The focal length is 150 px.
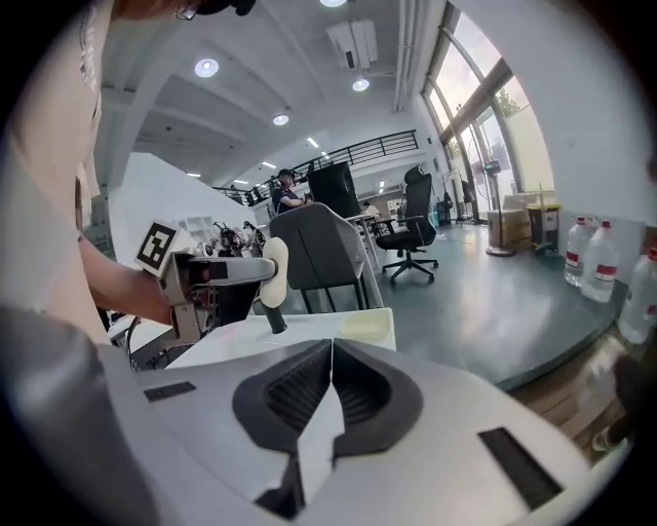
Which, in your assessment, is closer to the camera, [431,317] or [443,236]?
[431,317]

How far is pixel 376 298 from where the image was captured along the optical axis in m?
1.19

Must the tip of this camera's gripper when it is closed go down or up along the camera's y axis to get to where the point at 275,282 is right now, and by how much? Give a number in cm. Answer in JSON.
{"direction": "up", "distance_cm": 2.9}

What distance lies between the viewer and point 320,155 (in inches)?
225.64

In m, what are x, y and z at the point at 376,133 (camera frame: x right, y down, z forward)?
(1.671, -4.887, 4.708)

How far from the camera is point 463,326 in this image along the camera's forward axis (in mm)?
715

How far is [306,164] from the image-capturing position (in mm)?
5992

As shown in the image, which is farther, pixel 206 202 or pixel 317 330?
pixel 206 202

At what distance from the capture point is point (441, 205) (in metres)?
4.03

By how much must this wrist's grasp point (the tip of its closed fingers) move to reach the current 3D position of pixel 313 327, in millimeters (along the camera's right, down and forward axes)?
(-40, 114, 274)

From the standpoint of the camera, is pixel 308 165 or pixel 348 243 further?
pixel 308 165

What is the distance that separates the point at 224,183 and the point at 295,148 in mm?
4491

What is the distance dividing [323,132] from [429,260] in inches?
253.05

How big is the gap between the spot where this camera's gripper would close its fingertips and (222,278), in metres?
0.13

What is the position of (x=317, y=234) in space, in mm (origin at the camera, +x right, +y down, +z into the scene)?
(-63, -125, 682)

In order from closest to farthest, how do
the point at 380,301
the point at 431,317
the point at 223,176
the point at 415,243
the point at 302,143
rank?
the point at 431,317
the point at 380,301
the point at 415,243
the point at 302,143
the point at 223,176

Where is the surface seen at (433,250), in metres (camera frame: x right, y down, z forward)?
(1.605, -0.197, 2.181)

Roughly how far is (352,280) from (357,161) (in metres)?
6.17

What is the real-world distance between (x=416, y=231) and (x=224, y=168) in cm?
910.2

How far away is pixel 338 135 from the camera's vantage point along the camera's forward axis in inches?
199.62

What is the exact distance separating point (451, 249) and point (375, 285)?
171.7 cm

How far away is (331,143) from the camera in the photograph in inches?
208.79

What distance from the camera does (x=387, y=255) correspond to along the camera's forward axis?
8.509ft

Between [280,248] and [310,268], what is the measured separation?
0.58 m

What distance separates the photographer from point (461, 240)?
2.23 meters

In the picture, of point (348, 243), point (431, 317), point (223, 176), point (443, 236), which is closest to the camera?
point (348, 243)

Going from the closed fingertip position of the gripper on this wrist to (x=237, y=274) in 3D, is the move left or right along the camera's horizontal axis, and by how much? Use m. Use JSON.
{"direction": "left", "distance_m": 0.097}
